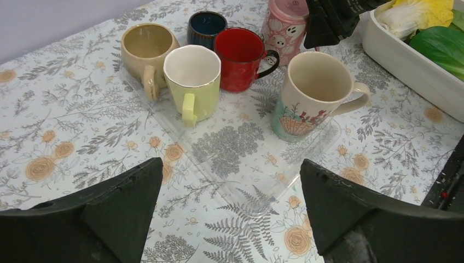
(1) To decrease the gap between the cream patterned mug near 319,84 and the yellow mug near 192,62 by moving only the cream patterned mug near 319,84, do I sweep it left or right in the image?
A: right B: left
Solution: B
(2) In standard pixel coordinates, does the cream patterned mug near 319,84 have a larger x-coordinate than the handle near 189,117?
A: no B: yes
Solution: B
